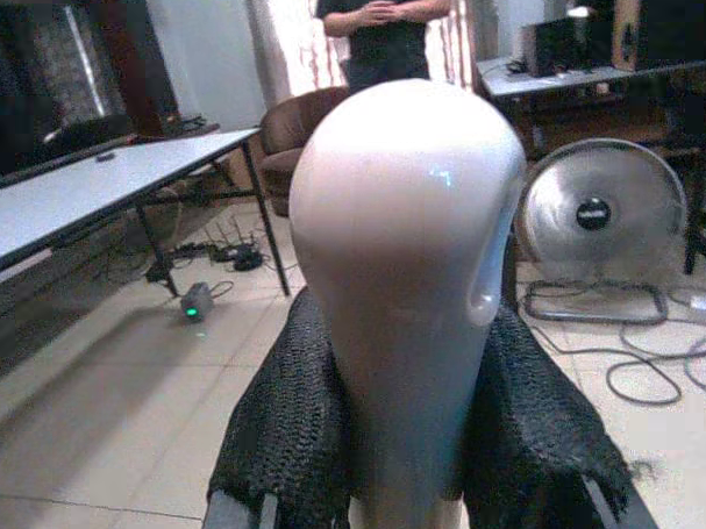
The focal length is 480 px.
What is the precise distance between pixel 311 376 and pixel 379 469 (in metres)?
0.018

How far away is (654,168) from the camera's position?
1.225 metres

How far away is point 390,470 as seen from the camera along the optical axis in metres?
0.069

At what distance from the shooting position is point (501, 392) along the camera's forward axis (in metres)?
0.066

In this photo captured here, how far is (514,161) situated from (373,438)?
0.044 metres

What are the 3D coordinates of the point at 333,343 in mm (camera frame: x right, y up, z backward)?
(-3, -10, -62)

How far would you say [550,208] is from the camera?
1.321 m

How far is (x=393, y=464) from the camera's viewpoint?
0.223ft

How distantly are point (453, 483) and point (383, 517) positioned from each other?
0.014 metres

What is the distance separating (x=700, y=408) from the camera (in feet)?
3.305

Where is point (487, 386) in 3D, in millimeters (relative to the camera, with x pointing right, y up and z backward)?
(20, -18, -69)

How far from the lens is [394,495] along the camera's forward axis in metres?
0.073

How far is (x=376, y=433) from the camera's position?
0.064m

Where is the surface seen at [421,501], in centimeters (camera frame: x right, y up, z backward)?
(1.1, -3.7, -7.5)

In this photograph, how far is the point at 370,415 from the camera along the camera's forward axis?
63mm
